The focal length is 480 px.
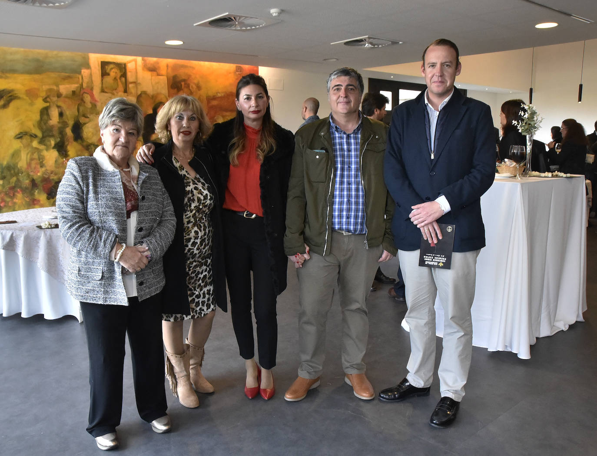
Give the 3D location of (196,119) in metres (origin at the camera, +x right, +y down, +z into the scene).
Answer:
(-0.55, -0.58, 2.61)

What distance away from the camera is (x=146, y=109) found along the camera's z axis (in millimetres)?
7891

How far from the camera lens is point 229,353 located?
139 inches

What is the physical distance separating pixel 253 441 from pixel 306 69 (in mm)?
7507

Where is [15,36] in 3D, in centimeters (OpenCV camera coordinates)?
(-319, -216, 545)

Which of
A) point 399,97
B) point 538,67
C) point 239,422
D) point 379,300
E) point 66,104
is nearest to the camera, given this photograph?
point 239,422

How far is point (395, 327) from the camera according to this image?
398 centimetres

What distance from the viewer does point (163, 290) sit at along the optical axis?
8.42ft

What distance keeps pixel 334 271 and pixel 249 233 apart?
536mm

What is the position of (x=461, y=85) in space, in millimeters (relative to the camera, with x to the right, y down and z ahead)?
(4384, -3829, 12992)

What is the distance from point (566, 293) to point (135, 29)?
498 cm

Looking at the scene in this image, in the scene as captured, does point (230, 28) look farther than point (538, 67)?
No

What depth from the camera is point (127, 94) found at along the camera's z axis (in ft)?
25.1

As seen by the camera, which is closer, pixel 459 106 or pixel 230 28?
pixel 459 106

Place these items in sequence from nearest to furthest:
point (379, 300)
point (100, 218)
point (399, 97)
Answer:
point (100, 218) → point (379, 300) → point (399, 97)

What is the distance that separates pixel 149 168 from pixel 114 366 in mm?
979

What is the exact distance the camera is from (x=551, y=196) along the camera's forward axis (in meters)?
3.63

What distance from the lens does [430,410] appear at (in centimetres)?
274

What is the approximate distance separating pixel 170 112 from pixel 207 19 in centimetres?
284

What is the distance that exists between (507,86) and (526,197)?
12.4m

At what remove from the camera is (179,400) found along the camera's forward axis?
9.35ft

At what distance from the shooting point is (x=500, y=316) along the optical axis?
347 centimetres
